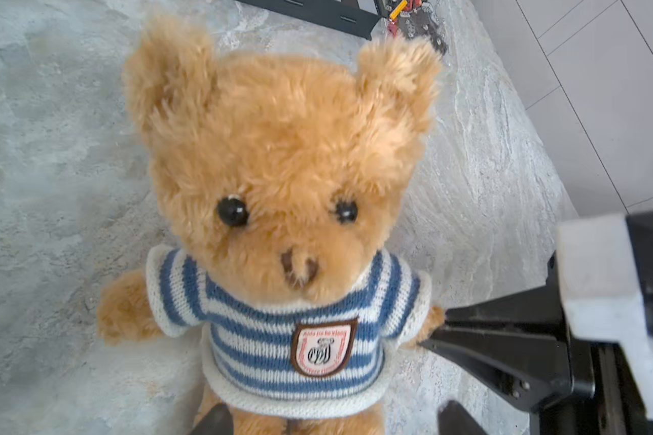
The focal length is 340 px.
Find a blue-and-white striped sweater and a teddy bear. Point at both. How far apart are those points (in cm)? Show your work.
Blue-and-white striped sweater: pixel (265, 381), depth ~ 18.1 cm
Teddy bear: pixel (282, 141), depth ~ 13.6 cm
Gap in the image plane ~ 11.0 cm
Depth gap = 18.1 - 13.6 = 4.5 cm
Distance = sqrt(gap in the image plane**2 + depth gap**2) = sqrt(11.0**2 + 4.5**2) = 11.9 cm
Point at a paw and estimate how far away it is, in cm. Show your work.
Position in the image: (127, 322)
Edge pixels: (97, 318), (148, 302)
Span in pixels = sqrt((148 - 97)**2 + (318 - 302)**2) = 53 px
True span ~ 2.9 cm
Depth = focal length * true span / span in pixels = 340 * 2.9 / 53 = 18.6 cm
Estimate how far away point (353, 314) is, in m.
0.18
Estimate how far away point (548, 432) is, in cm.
17.8
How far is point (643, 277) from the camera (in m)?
0.10
